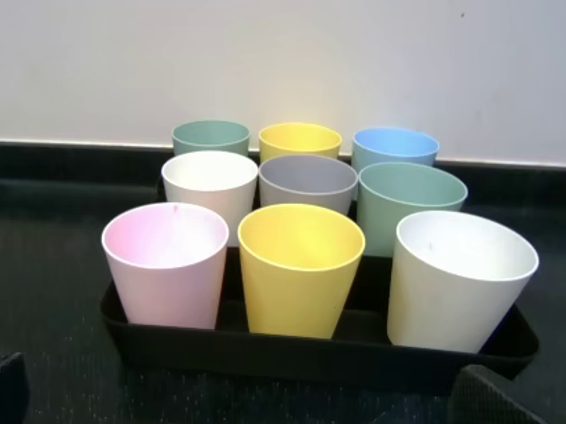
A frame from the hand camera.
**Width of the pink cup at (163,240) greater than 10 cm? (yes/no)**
No

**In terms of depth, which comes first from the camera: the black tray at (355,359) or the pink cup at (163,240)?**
The black tray

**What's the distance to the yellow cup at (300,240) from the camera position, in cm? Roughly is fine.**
Roughly 34 cm

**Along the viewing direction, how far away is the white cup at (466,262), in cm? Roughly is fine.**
Roughly 32 cm

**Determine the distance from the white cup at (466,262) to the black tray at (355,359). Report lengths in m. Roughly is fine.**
Roughly 0.12 m

